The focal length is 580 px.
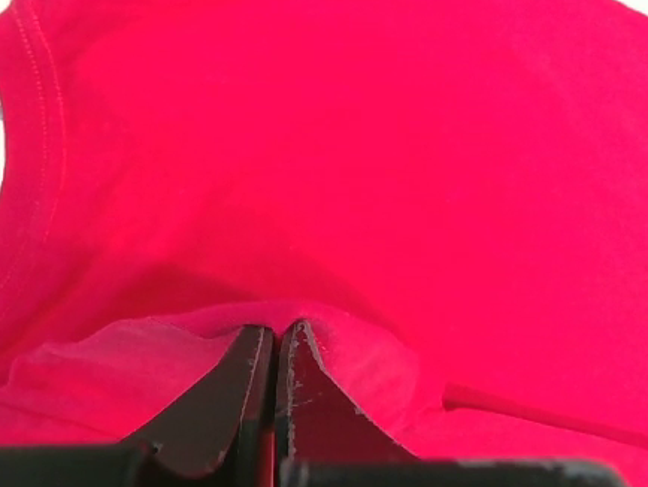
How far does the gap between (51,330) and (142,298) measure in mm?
43

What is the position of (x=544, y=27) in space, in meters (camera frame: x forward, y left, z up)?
(0.351, -0.133, 0.131)

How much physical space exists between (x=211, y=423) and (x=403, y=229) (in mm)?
251

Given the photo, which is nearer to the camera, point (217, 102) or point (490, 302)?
point (217, 102)

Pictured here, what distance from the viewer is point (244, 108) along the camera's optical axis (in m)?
0.293

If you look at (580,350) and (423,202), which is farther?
(580,350)

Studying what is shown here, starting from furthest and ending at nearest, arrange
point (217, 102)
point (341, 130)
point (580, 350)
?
point (580, 350)
point (341, 130)
point (217, 102)

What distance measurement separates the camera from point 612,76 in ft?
1.205

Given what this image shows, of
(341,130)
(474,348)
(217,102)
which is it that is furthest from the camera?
(474,348)

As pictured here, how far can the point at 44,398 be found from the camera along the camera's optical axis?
0.753 feet

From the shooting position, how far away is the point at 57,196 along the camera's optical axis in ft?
0.872

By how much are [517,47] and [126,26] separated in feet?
0.727

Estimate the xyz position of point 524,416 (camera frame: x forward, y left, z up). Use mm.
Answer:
(350, -120, -103)

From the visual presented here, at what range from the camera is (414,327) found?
1.070ft

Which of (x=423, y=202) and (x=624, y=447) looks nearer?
(x=423, y=202)

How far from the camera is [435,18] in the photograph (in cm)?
32.7

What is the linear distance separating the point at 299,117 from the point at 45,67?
12.3 centimetres

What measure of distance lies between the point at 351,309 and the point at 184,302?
88 mm

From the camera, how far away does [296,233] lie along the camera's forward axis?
11.96 inches

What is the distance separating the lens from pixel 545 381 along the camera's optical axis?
1.163ft

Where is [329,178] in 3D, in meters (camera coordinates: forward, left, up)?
(0.309, -0.003, 0.035)

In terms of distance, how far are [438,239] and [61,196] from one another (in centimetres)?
19.8

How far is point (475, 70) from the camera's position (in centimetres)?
33.6
